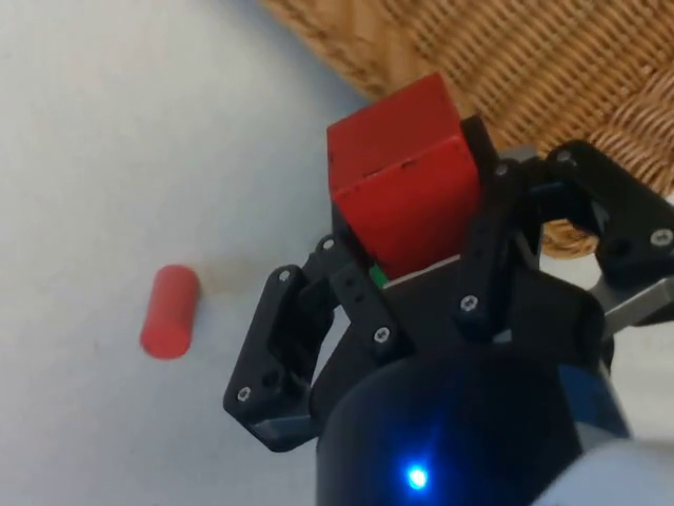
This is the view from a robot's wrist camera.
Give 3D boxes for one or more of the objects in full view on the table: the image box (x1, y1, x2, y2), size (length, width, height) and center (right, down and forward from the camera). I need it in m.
1. red cylinder: [140, 265, 200, 359], [0.028, 0.028, 0.061], [-0.101, 0.033, 0.394] m

